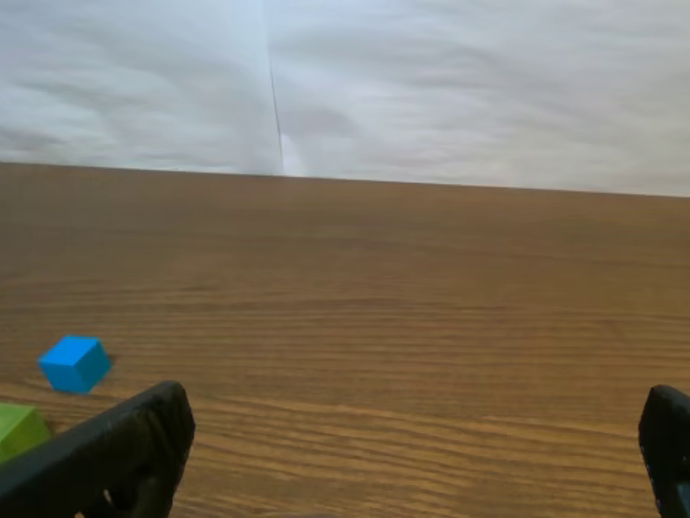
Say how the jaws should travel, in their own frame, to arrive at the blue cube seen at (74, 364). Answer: left: 8.9in, then down: 5.1in, then forward: 6.4in
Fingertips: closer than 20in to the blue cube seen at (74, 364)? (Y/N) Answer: Y
